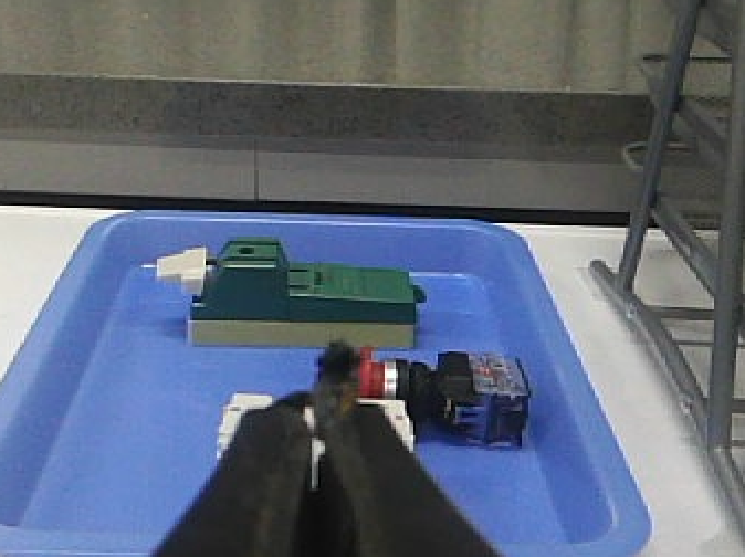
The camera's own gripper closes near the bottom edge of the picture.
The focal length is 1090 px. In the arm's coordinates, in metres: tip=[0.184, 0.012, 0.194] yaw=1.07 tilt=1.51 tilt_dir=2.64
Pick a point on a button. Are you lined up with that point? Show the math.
Button: pixel (441, 392)
Where the gripper would land, going straight down: below the image
Gap right in the image ≈ 0.071 m
Gap up in the image ≈ 0.316 m
Image right, in the arm's axes = (cos(yaw), sin(yaw)) = (cos(1.07), sin(1.07)) = (0.480, 0.877)
Image up, in the arm's axes = (-sin(yaw), cos(yaw)) = (-0.877, 0.480)
Move = gap right × image right + gap up × image up = 0.071 × (0.480, 0.877) + 0.316 × (-0.877, 0.480) = (-0.243, 0.214) m
Target = tip + move = (0.184, 0.012) + (-0.243, 0.214) = (-0.059, 0.226) m
Length of the move = √((-0.243)² + 0.214²) = 0.324 m
Lined up (within 0.02 m)? 0.324 ≥ 0.02, so no
